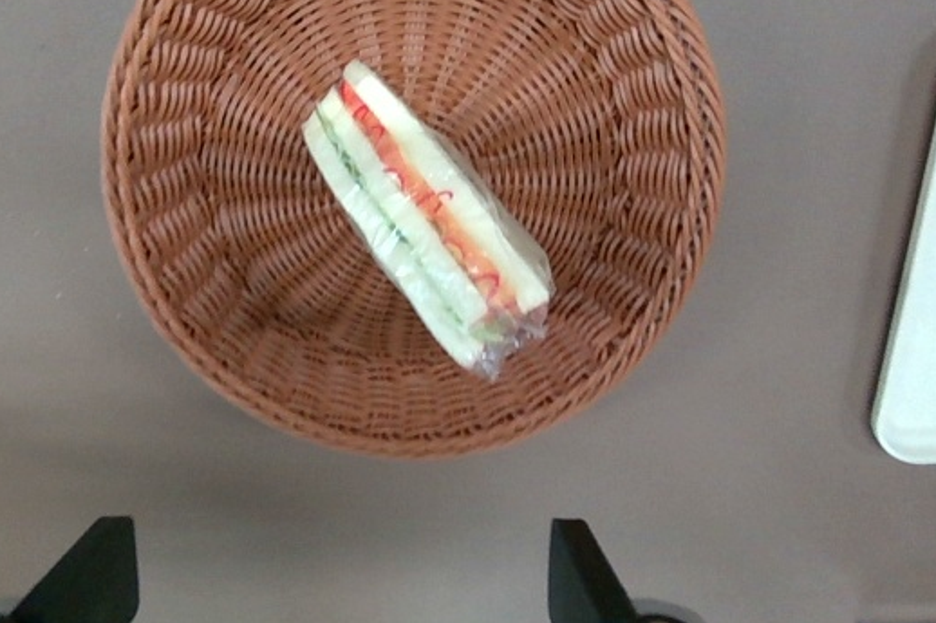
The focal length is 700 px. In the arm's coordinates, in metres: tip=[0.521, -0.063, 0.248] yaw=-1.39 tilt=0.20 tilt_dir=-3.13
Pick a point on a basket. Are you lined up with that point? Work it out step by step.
Basket: pixel (523, 15)
Where the gripper would land: (391, 240)
Offset right in the picture ≈ 0.066 m
Offset up in the picture ≈ 0.117 m
Picture right, in the arm's axes = (cos(yaw), sin(yaw)) = (cos(-1.39), sin(-1.39)) = (0.180, -0.984)
Picture up, in the arm's axes = (-sin(yaw), cos(yaw)) = (0.984, 0.180)
Move = offset right × picture right + offset up × picture up = 0.066 × (0.180, -0.984) + 0.117 × (0.984, 0.180) = (0.127, -0.044) m
Goal = tip + move = (0.521, -0.063) + (0.127, -0.044) = (0.648, -0.107) m
Length of the move = √(0.127² + (-0.044)²) = 0.134 m
Lined up (within 0.02 m)? 0.134 ≥ 0.02, so no
